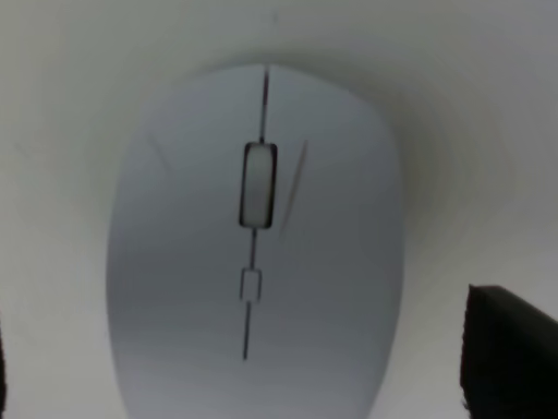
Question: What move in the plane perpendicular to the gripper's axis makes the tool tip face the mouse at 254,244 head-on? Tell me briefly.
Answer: Approximately 0.006 m right and 0.009 m up.

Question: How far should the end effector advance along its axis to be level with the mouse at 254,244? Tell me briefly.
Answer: Estimated 0.013 m.

